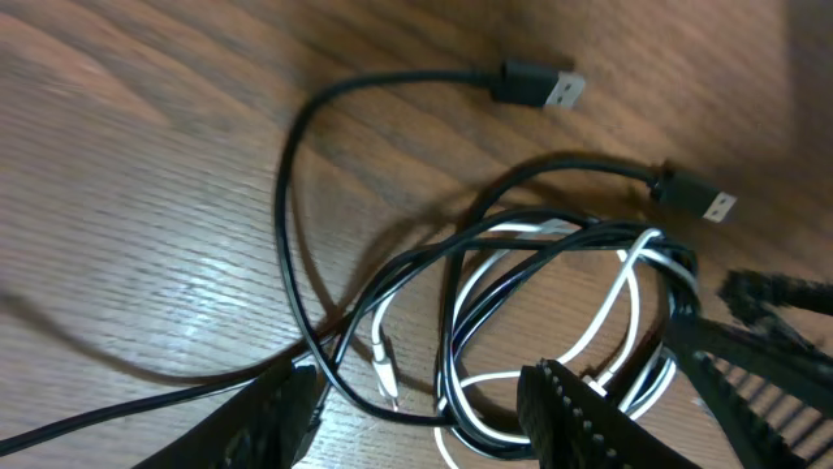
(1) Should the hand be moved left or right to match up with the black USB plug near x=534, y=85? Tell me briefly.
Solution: In this image, the black USB plug near x=534, y=85 sits on the gripper's right.
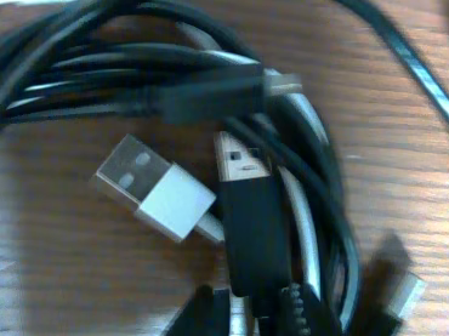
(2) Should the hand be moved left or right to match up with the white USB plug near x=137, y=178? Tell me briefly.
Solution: In this image, the white USB plug near x=137, y=178 sits on the gripper's left.
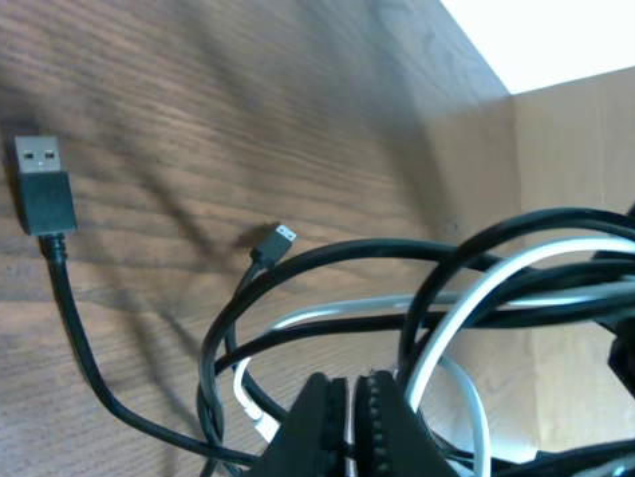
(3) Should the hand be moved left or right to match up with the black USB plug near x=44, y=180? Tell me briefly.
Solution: In this image, the black USB plug near x=44, y=180 sits on the gripper's left.
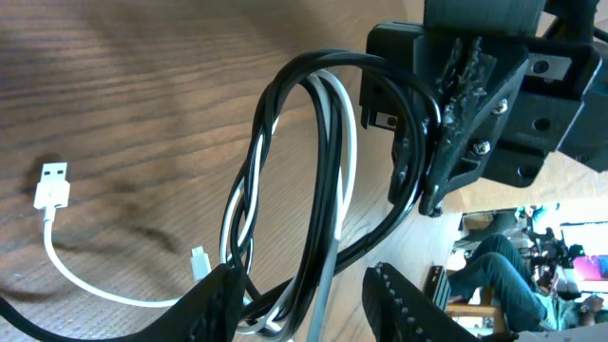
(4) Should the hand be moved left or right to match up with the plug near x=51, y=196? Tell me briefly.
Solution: In this image, the plug near x=51, y=196 sits on the gripper's left.
